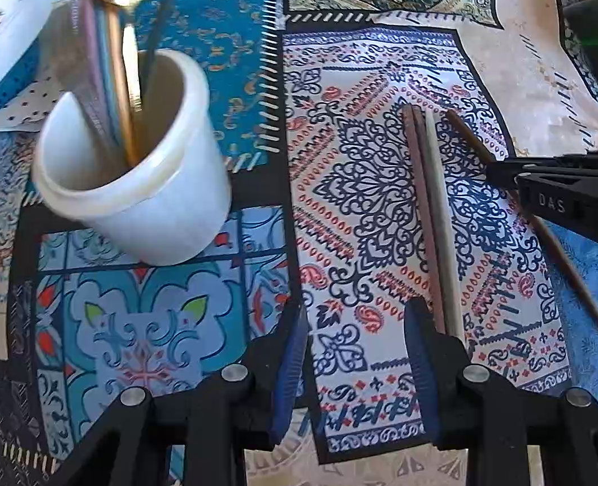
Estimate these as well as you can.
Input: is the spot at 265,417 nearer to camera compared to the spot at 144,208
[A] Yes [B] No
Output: [A] Yes
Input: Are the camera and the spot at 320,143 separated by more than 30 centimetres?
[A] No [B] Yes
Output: [A] No
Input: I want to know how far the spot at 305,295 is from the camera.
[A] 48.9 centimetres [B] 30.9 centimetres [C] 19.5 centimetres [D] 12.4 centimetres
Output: [C] 19.5 centimetres
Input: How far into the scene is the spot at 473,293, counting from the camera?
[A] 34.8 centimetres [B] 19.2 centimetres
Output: [B] 19.2 centimetres
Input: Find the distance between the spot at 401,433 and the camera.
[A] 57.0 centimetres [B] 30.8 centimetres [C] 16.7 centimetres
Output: [C] 16.7 centimetres
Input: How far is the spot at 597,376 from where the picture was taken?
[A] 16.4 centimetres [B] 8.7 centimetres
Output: [A] 16.4 centimetres
